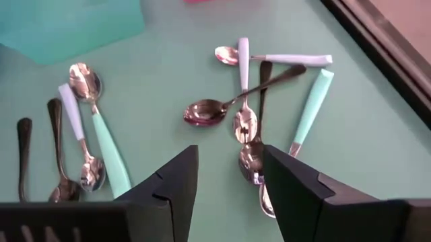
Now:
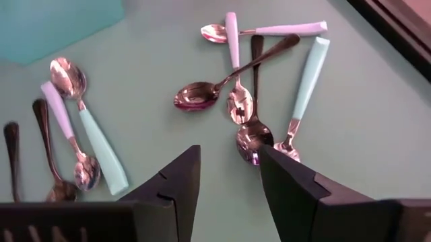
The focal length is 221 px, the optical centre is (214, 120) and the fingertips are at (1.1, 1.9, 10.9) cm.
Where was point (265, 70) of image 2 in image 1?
[272, 94]
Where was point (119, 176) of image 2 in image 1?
[124, 182]
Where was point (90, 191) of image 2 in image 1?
[94, 193]
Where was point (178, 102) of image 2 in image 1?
[188, 116]
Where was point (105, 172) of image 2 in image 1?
[110, 176]
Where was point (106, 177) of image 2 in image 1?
[111, 181]
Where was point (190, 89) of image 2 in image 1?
[199, 105]
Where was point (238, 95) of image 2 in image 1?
[243, 115]
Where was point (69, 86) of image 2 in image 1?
[85, 90]
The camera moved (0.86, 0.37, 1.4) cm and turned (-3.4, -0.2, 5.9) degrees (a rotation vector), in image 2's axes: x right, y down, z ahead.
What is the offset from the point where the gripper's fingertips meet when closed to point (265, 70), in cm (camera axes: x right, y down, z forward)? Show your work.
Match in image 1: (272, 94)
Lens distortion: small
Corrected for the turn = (272, 94) rotated by (3.4, 0.2, -5.9) degrees = (270, 75)
Disparity in x = 270 − 265 = 5 px, too small to triangulate
Estimated depth ≈ 26.8 cm
Right of the camera = (x − centre x) × depth ÷ focal length = (265 − 214) × 26.8 ÷ 221 = 6.2 cm
Down from the camera = (y − centre y) × depth ÷ focal length = (70 − 120) × 26.8 ÷ 221 = -6.1 cm
Offset = (right, down, depth) − fingertips = (6.2, -6.1, 26.8) − (1.1, 1.9, 10.9) = (5.1, -8.0, 15.9) cm
Between the fingers? no
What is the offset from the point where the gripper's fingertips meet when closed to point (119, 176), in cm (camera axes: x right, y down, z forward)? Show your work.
Match in image 1: (124, 182)
Lens distortion: small
Corrected for the turn = (124, 182) rotated by (3.4, 0.2, -5.9) degrees = (132, 177)
Disparity in x = 132 − 119 = 13 px
Pixels from centre = 132 − 214 = -82 px
Depth = (focal length × move right − pixels from centre × move ahead) ÷ disparity = (221 × 0.86 − (-82) × 1.4) ÷ 13 = (190.06 − (-114.8)) ÷ 13 = 304.86 ÷ 13 = 23.5 cm
Right of the camera = (x − centre x) × depth ÷ focal length = (119 − 214) × 23.5 ÷ 221 = -10.1 cm
Down from the camera = (y − centre y) × depth ÷ focal length = (176 − 120) × 23.5 ÷ 221 = 6.0 cm
Offset = (right, down, depth) − fingertips = (-10.1, 6.0, 23.5) − (1.1, 1.9, 10.9) = (-11.2, 4.1, 12.6) cm
Between the fingers? no
